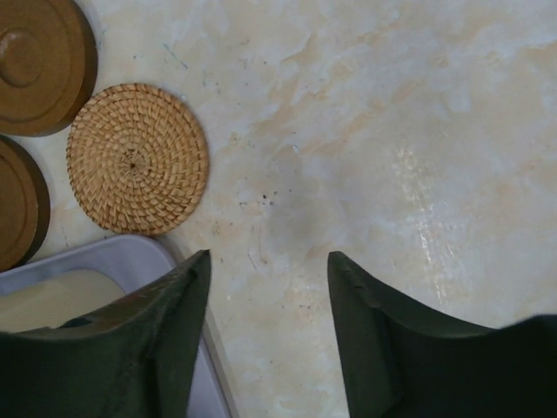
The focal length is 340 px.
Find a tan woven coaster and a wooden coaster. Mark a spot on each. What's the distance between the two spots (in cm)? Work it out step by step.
Tan woven coaster: at (137, 156), depth ≈ 23.6 cm
Wooden coaster: at (23, 192), depth ≈ 24.8 cm
Gap in the image plane ≈ 9.3 cm
Depth gap = 24.8 − 23.6 = 1.2 cm
Total distance = √(gap in the image plane² + depth gap²) = √(9.3² + 1.2²) = 9.4 cm
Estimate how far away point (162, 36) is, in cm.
23.0
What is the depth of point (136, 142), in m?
0.235
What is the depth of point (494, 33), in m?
0.200
